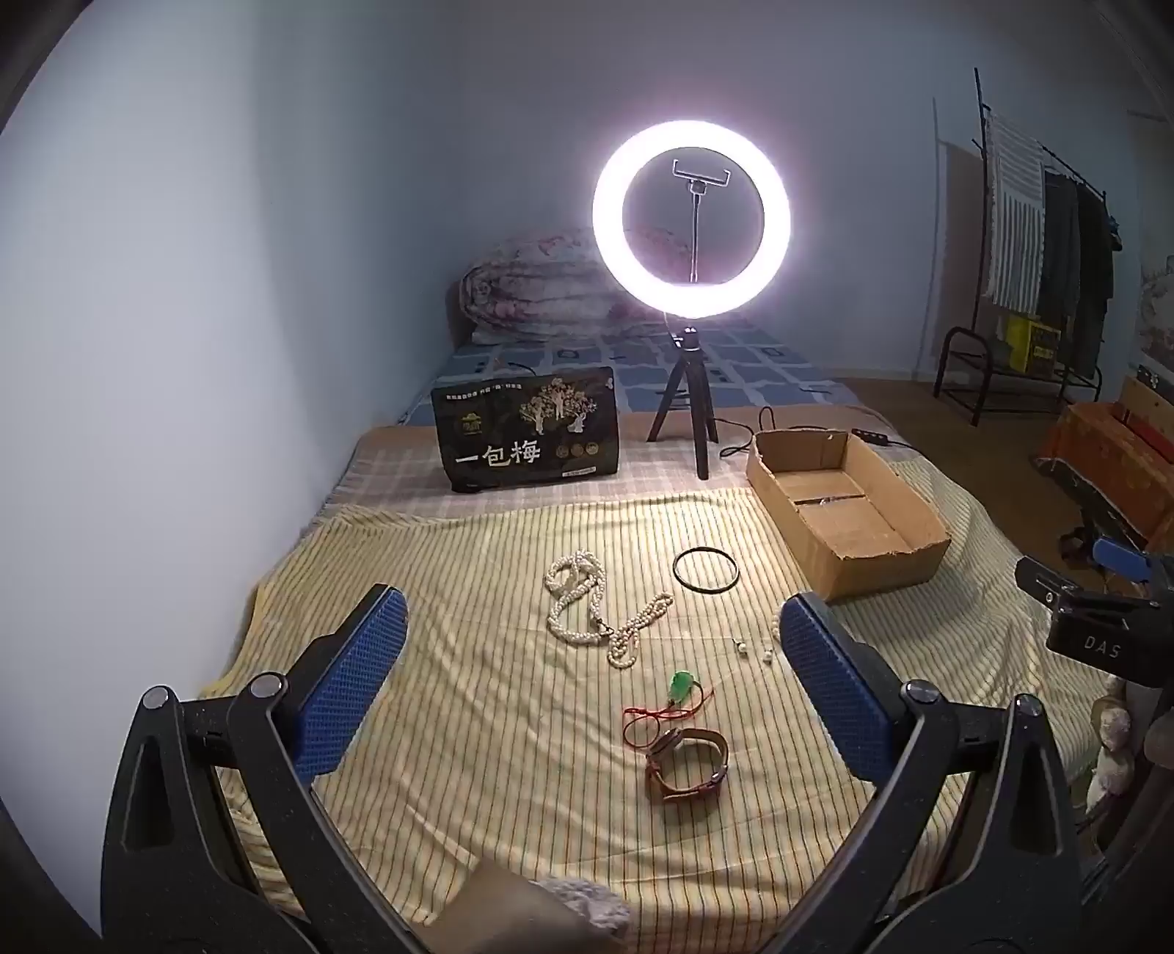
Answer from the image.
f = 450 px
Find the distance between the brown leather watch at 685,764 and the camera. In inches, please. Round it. 11 inches
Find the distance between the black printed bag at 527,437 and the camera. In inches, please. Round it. 23 inches
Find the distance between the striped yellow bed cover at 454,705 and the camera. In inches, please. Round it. 13 inches
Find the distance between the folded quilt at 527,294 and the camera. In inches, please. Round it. 49 inches
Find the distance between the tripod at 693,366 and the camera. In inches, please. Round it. 23 inches
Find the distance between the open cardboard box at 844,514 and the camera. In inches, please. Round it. 20 inches
